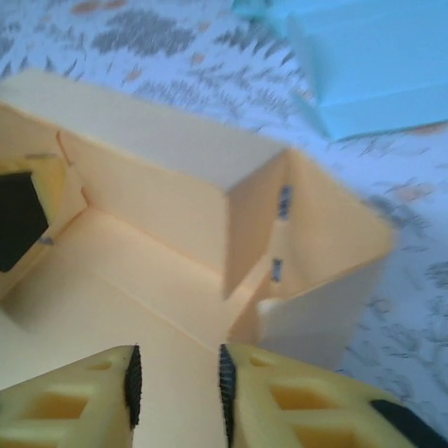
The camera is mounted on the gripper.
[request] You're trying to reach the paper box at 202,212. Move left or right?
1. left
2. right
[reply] 2. right
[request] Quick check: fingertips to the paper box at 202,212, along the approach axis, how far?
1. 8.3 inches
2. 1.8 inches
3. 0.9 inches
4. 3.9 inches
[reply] 4. 3.9 inches
